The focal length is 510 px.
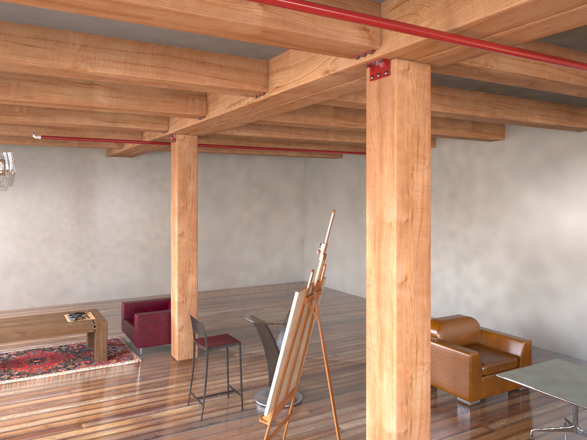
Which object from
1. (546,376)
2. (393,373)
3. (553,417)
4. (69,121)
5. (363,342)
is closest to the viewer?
(393,373)

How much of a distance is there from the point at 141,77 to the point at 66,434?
135 inches

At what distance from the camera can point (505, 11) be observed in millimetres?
2287

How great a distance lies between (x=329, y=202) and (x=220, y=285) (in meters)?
3.30

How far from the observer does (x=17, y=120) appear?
593 cm

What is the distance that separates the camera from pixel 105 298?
35.7 ft

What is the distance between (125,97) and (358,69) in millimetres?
2775

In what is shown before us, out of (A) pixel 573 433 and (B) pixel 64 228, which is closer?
(A) pixel 573 433

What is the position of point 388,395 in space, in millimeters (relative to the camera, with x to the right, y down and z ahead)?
(584, 1226, 3126)

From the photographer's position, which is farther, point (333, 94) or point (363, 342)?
point (363, 342)

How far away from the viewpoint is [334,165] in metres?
12.1

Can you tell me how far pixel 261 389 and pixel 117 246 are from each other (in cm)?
626

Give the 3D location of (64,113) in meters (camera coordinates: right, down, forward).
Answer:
(-2.79, -1.02, 6.18)

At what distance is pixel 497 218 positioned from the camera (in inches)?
321

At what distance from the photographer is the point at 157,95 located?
5279 mm

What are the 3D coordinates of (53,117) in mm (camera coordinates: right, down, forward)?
(-2893, -958, 6124)

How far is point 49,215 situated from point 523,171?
888 centimetres

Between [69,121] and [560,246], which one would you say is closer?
[69,121]

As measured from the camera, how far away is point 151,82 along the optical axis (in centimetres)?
391

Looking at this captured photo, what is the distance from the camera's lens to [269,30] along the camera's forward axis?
269cm

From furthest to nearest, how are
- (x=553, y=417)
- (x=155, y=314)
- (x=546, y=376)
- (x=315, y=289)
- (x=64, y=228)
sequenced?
(x=64, y=228)
(x=155, y=314)
(x=553, y=417)
(x=546, y=376)
(x=315, y=289)

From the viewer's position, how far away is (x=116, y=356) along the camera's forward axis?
7029mm

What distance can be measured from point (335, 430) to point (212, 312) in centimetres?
527
